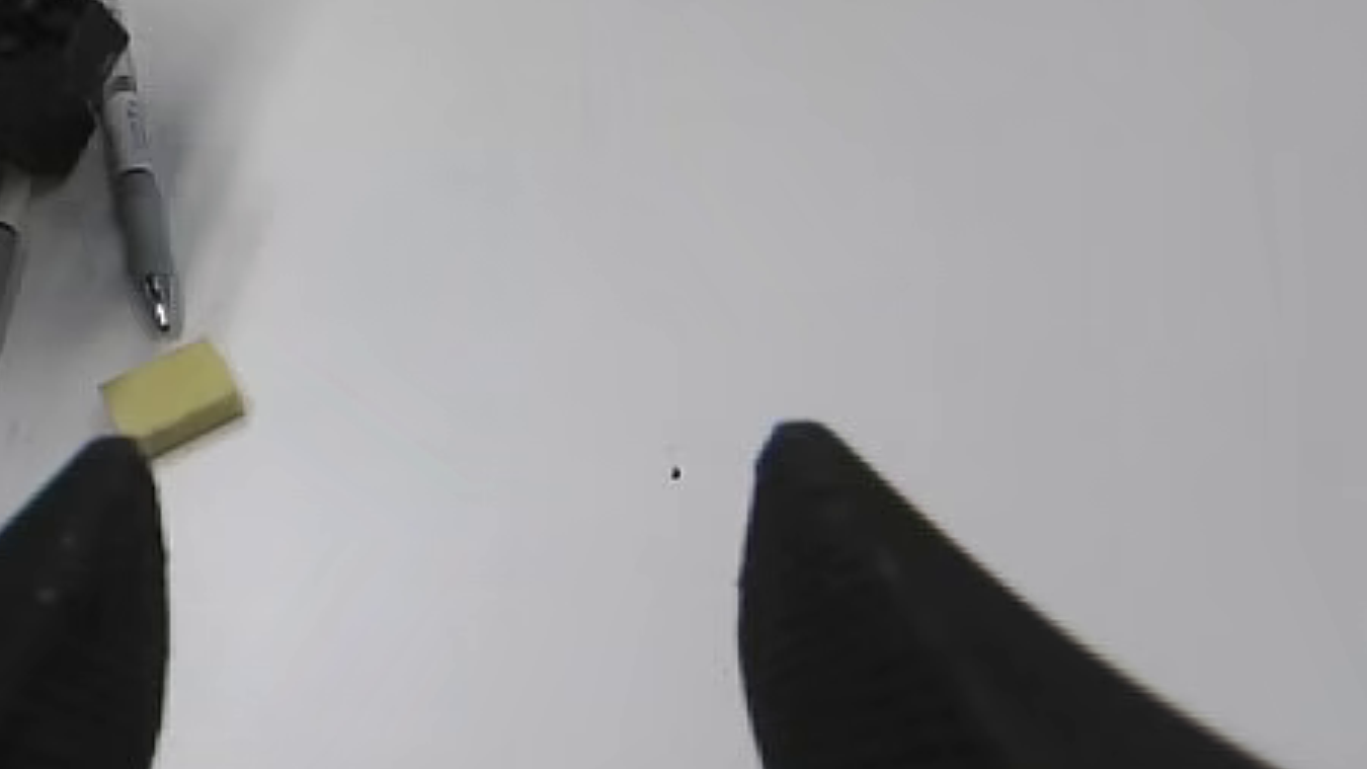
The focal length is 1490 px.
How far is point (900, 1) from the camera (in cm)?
44.7
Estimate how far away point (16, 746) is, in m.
0.084
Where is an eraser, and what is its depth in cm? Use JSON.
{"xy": [174, 399], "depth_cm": 36.2}
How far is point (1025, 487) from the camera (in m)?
0.348
